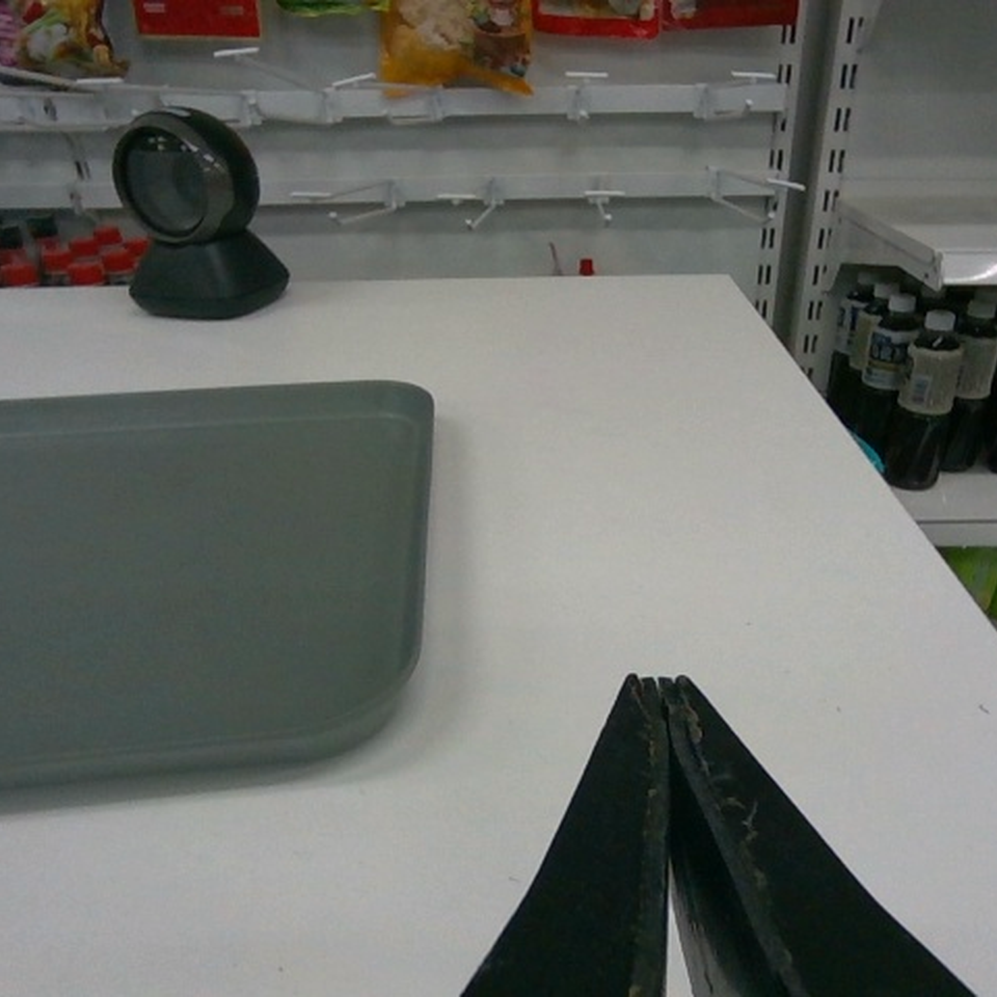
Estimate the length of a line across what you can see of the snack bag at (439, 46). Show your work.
True size ≈ 17.8 cm
Edge pixels: (381, 46), (530, 46)
Size in the image = 530 - 381 = 149 px
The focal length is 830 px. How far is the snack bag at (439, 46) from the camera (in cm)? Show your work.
Distance = focal length * true size / size in the image = 830 * 17.8 / 149 = 99.2 cm
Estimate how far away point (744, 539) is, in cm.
34.3
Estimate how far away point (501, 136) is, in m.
1.046
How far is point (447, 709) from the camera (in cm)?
25.4
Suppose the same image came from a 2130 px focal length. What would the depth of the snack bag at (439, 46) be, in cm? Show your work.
Distance = focal length * true size / size in the image = 2130 * 17.8 / 149 = 254.5 cm
